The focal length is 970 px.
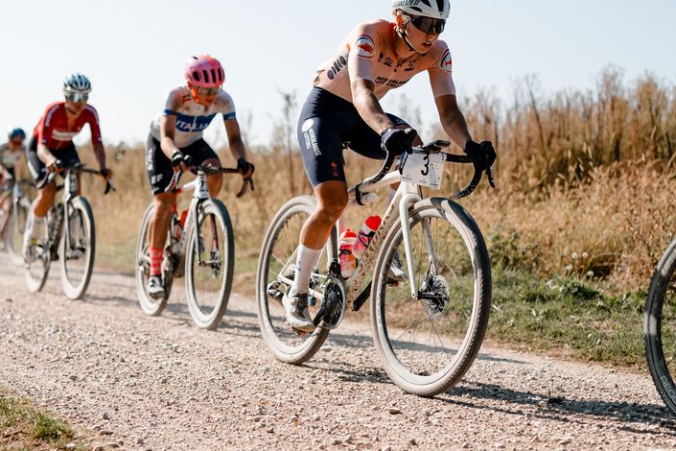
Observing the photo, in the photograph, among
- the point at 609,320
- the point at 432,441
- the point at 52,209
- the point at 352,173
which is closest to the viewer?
the point at 432,441

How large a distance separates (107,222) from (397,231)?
15.6m

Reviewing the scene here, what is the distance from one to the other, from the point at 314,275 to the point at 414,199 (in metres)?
1.13

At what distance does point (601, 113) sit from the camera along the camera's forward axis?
495 inches

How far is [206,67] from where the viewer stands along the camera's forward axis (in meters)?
9.04

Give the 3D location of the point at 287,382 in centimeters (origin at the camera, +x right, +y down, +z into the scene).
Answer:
(-32, 98, 619)

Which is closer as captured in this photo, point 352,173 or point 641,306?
point 641,306

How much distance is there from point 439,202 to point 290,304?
58.9 inches

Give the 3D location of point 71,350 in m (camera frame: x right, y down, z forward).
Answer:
(-2.00, 0.93, 7.46)

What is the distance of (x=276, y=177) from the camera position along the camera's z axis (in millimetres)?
15492

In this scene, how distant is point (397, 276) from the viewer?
5.99 metres

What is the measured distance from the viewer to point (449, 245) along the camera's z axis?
5.74 m

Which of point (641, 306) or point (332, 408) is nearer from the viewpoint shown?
point (332, 408)

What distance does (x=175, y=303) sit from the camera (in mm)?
10951

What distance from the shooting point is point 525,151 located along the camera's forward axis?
508 inches

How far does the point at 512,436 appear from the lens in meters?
4.81

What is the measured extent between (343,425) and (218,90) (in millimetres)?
4910

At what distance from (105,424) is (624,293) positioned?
5.33m

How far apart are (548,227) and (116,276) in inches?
258

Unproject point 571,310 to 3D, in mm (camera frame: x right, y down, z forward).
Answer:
(2037, 739, 8438)

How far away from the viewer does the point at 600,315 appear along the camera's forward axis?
8.23 metres

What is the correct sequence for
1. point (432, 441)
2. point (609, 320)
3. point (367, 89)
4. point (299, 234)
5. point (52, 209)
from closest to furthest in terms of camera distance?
point (432, 441)
point (367, 89)
point (299, 234)
point (609, 320)
point (52, 209)

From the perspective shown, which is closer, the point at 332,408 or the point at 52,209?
the point at 332,408
